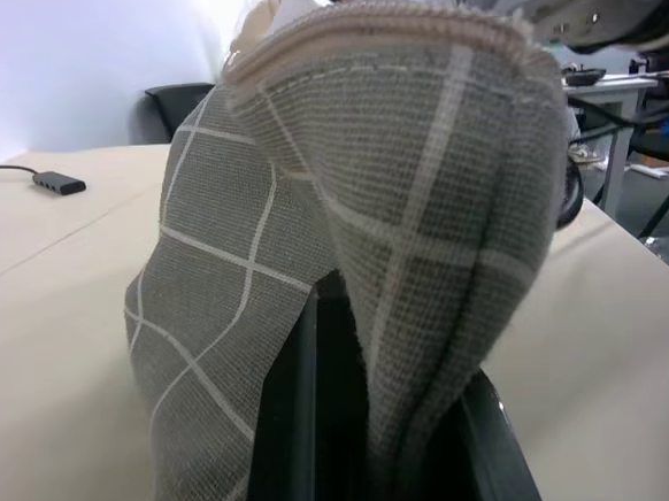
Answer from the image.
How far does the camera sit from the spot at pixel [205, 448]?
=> about 8.9 cm
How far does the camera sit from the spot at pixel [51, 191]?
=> about 49.4 cm
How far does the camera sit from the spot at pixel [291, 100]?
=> about 7.5 cm
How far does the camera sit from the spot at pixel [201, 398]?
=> about 10.2 cm
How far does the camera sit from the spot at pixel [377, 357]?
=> about 5.7 cm
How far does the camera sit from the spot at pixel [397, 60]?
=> about 5.8 cm
